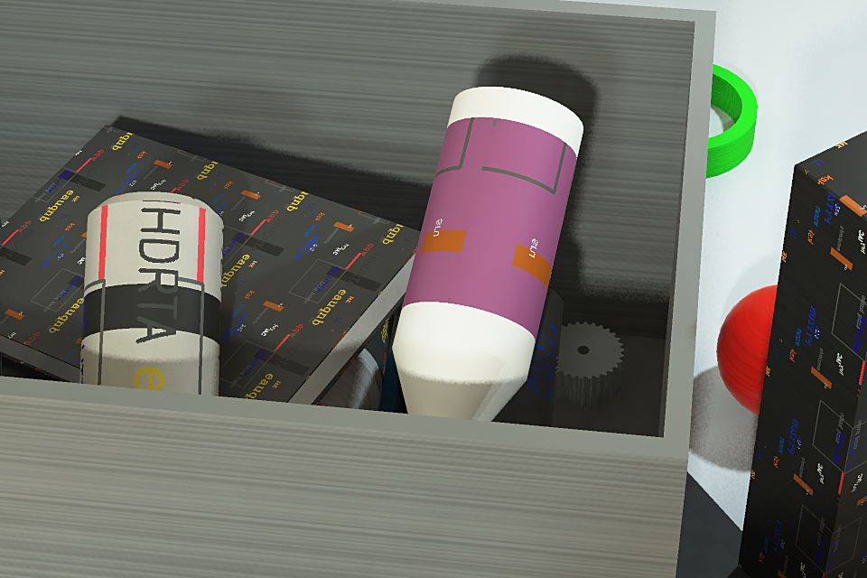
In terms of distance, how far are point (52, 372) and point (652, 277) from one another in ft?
1.121

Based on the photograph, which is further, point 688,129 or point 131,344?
point 688,129

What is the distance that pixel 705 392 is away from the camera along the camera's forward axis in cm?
109.9

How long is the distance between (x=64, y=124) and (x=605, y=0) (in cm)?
45.1

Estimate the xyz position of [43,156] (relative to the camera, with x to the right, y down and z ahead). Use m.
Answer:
(-0.214, -0.073, 1.095)

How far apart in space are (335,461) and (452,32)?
290 mm

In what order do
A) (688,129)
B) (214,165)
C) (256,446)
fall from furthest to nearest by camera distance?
(214,165)
(688,129)
(256,446)

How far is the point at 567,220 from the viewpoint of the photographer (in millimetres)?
1074

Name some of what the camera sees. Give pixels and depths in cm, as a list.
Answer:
- gear (588, 365): 107.7 cm

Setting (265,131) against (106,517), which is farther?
(265,131)

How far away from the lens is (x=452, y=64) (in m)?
1.014

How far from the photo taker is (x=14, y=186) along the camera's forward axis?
1113mm

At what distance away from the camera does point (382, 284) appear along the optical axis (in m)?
0.912

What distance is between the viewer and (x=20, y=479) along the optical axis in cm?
82.8

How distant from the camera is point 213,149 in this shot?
3.526 ft

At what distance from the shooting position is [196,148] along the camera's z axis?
1076 millimetres

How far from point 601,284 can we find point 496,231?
0.828 feet

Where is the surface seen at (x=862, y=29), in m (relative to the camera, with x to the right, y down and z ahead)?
(0.290, -0.176, 1.348)
